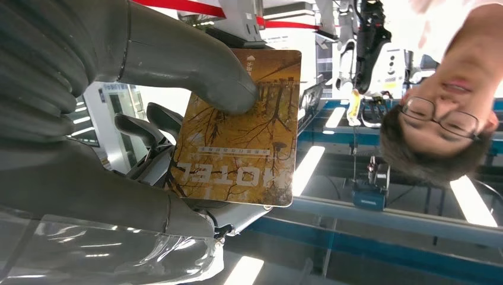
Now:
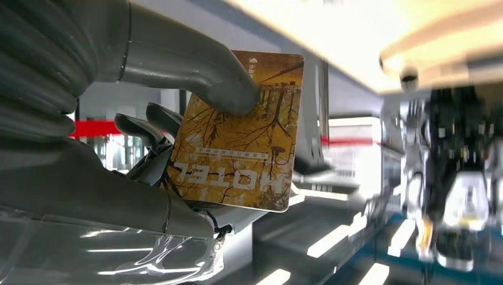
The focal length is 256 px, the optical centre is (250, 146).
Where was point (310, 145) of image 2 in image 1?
[245, 22]
